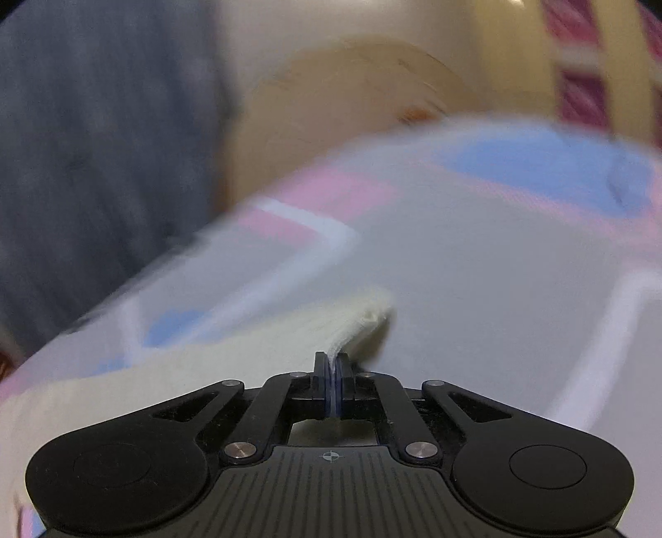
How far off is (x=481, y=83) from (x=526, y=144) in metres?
1.82

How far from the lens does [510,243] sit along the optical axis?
0.21 metres

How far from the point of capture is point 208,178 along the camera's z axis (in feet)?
3.23

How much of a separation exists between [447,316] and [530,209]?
0.507 feet

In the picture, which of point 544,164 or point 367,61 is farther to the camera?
point 367,61

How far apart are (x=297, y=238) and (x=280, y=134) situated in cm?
103.5

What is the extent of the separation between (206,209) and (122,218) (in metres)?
0.32

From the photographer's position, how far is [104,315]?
0.968 ft

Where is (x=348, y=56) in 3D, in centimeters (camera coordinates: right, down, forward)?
(8.0, -105.4, 111.1)

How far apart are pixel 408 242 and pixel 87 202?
115.2 centimetres

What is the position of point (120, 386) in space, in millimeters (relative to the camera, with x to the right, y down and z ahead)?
(-152, 70, 178)

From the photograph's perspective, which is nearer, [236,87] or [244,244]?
[244,244]

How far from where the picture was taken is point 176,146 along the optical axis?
0.89 m

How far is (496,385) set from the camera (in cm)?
13.6

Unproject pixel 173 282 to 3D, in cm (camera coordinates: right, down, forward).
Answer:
(-17.0, -0.8, 30.4)

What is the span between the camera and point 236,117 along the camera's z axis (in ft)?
3.31

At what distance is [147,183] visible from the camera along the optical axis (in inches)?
35.11

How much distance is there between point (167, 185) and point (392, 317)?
102.5 cm

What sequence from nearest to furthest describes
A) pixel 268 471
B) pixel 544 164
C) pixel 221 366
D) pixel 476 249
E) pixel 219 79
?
pixel 268 471 < pixel 221 366 < pixel 476 249 < pixel 544 164 < pixel 219 79

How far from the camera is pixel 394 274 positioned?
0.720 ft

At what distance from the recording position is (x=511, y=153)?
1.065 ft

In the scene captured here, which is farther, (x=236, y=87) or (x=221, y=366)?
(x=236, y=87)

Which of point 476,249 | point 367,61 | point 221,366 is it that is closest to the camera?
point 221,366
